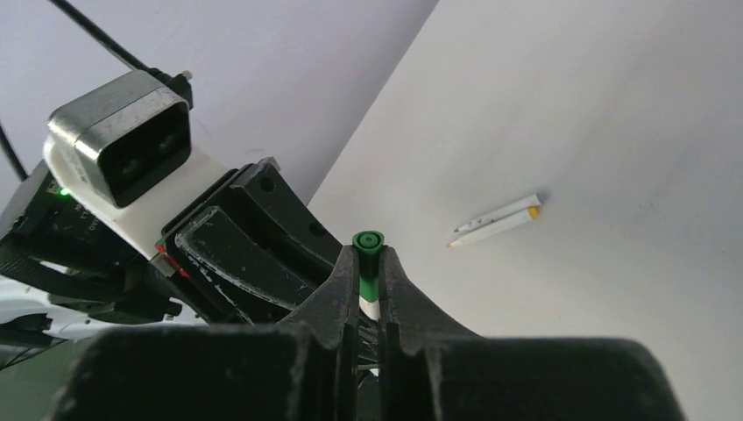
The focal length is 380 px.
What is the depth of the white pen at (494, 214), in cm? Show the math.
Actual size ≈ 10.4 cm
Edge pixels: (454, 230), (539, 198)
Apparent size = √((539 − 454)² + (230 − 198)²) = 91 px
Distance from the camera = focal length × actual size / apparent size = 380 × 10.4 / 91 = 43.4 cm
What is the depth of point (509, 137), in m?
0.47
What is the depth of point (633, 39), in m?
0.40
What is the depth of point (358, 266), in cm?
12.0
